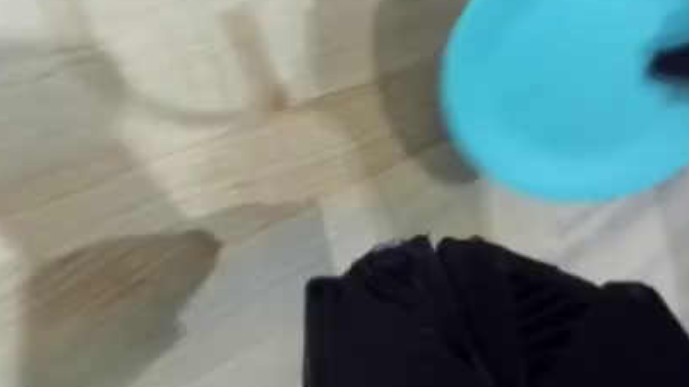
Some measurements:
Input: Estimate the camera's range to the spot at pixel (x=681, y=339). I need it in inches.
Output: Approximately 6.0 inches.
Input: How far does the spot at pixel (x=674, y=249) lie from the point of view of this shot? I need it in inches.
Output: Close to 19.5 inches.
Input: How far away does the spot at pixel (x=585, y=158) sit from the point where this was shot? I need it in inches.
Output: 11.6 inches or so.
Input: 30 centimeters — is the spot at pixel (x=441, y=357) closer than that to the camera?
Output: yes
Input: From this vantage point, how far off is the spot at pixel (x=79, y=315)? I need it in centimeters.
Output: About 22.1 centimeters.
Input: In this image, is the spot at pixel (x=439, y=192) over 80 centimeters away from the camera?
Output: no
